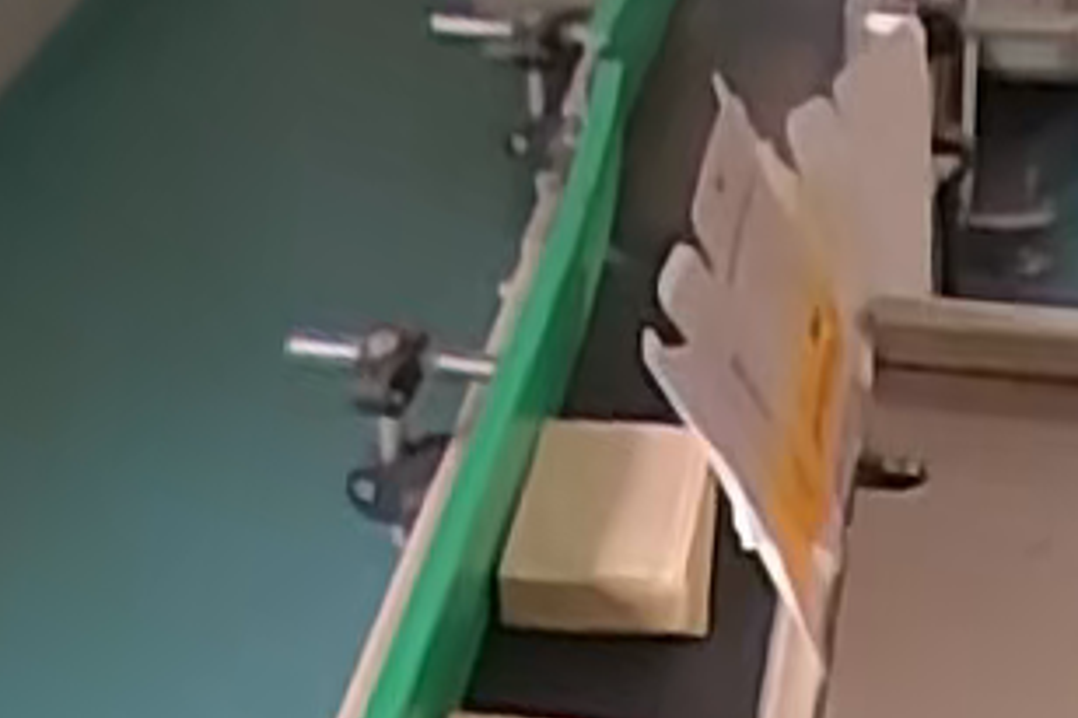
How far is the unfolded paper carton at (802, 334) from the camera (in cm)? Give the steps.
Endpoints: (921, 26), (769, 581)
Physical size ≈ 23.7 cm
Size in pixels = √((921 - 769)² + (581 - 26)²) = 575 px
Focal length ≈ 2190 px
Distance = focal length · physical size / size in pixels = 2190 · 23.7 / 575 = 90.3 cm
